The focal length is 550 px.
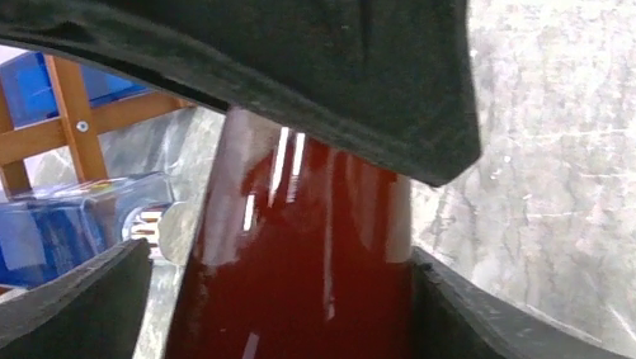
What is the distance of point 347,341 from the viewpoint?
111mm

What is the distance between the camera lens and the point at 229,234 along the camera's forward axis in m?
0.107

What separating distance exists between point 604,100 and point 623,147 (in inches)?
1.11

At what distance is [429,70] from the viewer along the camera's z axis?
90mm

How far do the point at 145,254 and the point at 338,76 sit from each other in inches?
3.66

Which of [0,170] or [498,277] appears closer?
[498,277]

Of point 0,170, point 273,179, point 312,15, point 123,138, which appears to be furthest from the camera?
point 123,138

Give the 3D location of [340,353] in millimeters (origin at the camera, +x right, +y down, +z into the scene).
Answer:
(4, 35, 111)

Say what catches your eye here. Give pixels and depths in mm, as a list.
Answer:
- wine bottle (292, 315): 107 mm

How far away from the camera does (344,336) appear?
0.111m

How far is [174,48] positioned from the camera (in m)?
0.060

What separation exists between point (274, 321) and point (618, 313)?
16.8 centimetres

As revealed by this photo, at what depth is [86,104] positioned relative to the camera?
1.261 ft

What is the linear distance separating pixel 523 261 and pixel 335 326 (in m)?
0.163

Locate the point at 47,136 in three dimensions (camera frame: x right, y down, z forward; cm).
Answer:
(-18.8, -3.0, 37.2)

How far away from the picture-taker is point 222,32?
2.54 inches

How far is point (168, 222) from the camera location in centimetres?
27.4

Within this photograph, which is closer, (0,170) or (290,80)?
(290,80)
